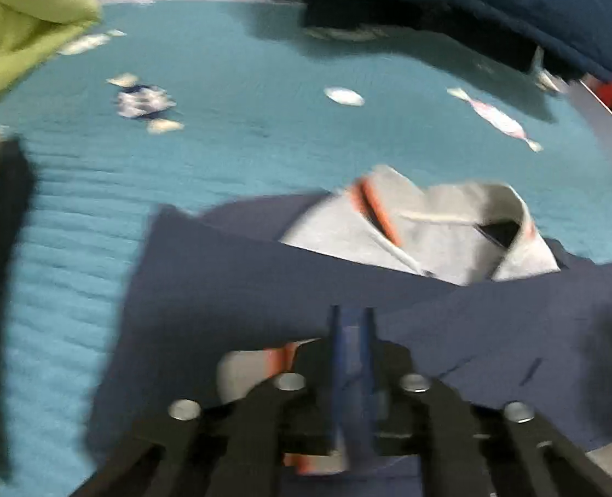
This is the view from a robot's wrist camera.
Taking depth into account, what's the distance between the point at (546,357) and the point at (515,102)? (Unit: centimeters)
Close to 50.9cm.
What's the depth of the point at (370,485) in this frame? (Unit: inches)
Approximately 6.2in.
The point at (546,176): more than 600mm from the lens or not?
No.
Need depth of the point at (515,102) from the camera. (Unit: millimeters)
The depth is 499mm.
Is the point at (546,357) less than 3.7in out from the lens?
No.
